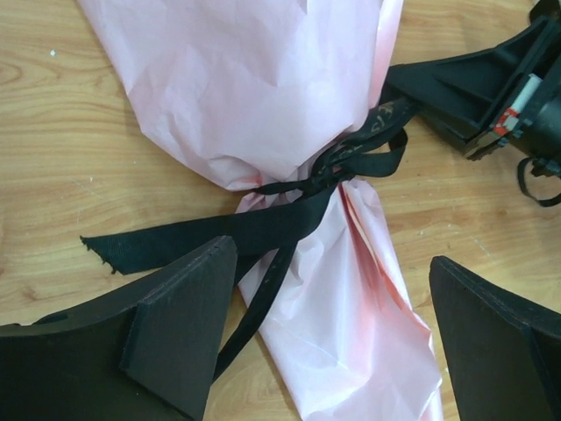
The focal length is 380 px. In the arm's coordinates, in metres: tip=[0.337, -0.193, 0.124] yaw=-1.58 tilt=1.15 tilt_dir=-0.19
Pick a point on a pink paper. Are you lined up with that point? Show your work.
Pink paper: pixel (251, 74)
Going straight down, the gripper lands at: (277, 275)
Offset right in the image ~ -0.033 m
Offset up in the image ~ 0.087 m
Image right, in the arm's axes = (cos(yaw), sin(yaw)) = (cos(-1.58), sin(-1.58)) = (-0.009, -1.000)
Image up, in the arm's axes = (-sin(yaw), cos(yaw)) = (1.000, -0.009)
Move = offset right * image right + offset up * image up = -0.033 * (-0.009, -1.000) + 0.087 * (1.000, -0.009) = (0.087, 0.032) m
Goal = tip + move = (0.337, -0.193) + (0.087, 0.032) = (0.424, -0.161) m
Distance to move = sqrt(0.087**2 + 0.032**2) = 0.093 m
Lined up (within 0.02 m)? 0.093 >= 0.02, so no
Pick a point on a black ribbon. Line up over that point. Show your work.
Black ribbon: pixel (266, 230)
Going straight down, the gripper lands at: (277, 275)
Offset right in the image ~ -0.011 m
Offset up in the image ~ 0.024 m
Image right, in the arm's axes = (cos(yaw), sin(yaw)) = (cos(-1.58), sin(-1.58)) = (-0.009, -1.000)
Image up, in the arm's axes = (-sin(yaw), cos(yaw)) = (1.000, -0.009)
Move = offset right * image right + offset up * image up = -0.011 * (-0.009, -1.000) + 0.024 * (1.000, -0.009) = (0.024, 0.011) m
Goal = tip + move = (0.337, -0.193) + (0.024, 0.011) = (0.361, -0.182) m
Distance to move = sqrt(0.024**2 + 0.011**2) = 0.026 m
Lined up to begin with (within 0.02 m)? 0.026 >= 0.02, so no
